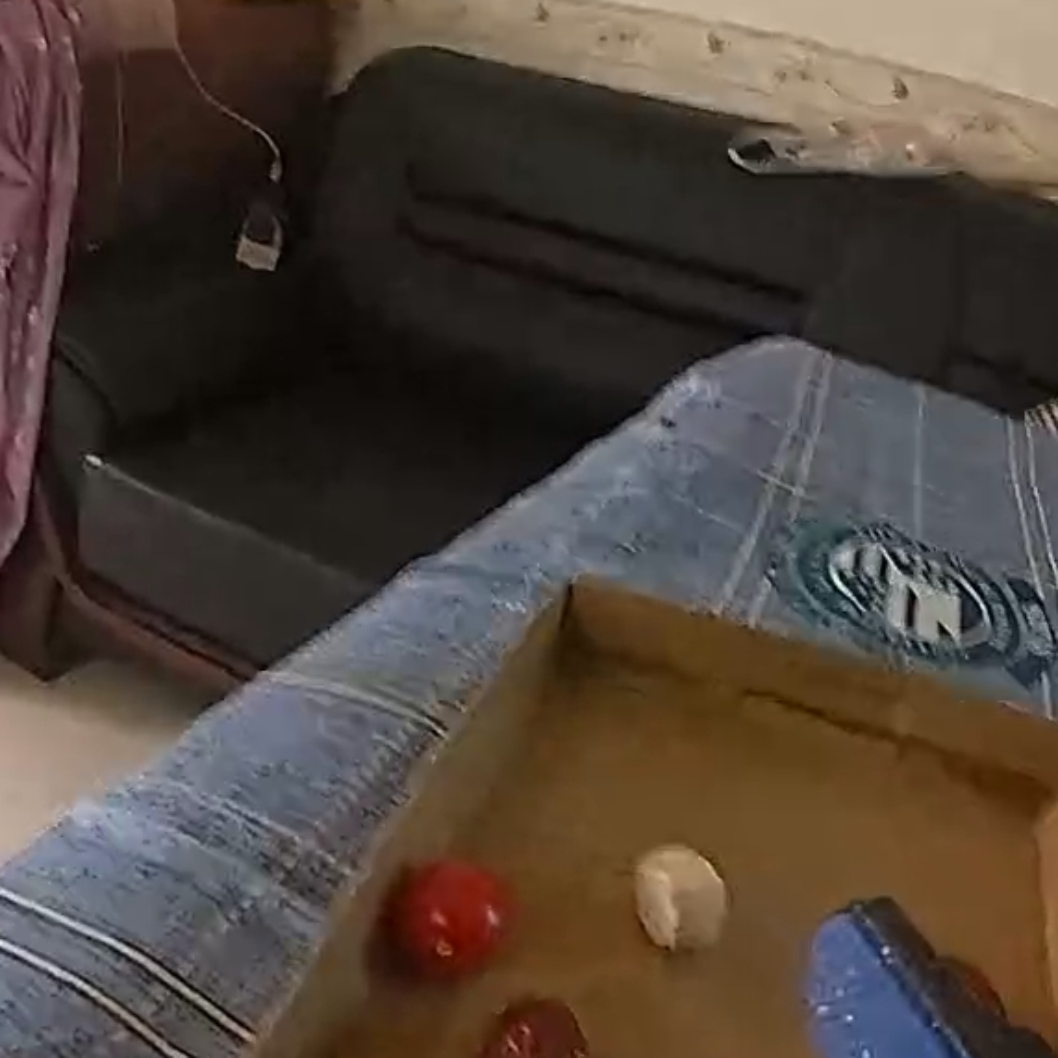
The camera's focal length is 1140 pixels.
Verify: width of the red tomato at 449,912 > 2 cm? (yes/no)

Yes.

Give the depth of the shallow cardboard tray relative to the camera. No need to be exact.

37 cm.

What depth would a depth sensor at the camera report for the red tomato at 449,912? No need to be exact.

27 cm.

